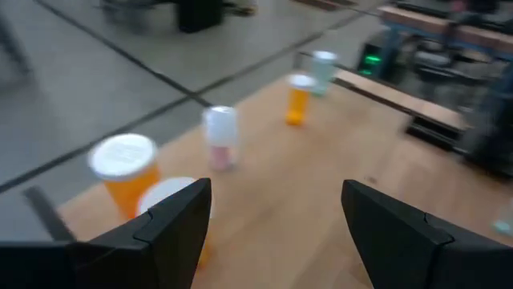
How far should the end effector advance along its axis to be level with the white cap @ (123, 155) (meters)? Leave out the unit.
0.084
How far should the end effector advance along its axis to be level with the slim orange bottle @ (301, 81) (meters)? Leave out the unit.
0.216
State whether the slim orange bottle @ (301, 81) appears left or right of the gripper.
right
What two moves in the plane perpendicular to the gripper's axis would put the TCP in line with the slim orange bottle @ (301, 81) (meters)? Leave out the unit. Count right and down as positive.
(0.040, -0.023)
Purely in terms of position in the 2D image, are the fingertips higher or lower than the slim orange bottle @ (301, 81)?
lower
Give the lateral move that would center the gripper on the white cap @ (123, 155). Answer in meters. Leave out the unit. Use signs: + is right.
-0.112
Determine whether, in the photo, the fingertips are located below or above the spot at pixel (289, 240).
above
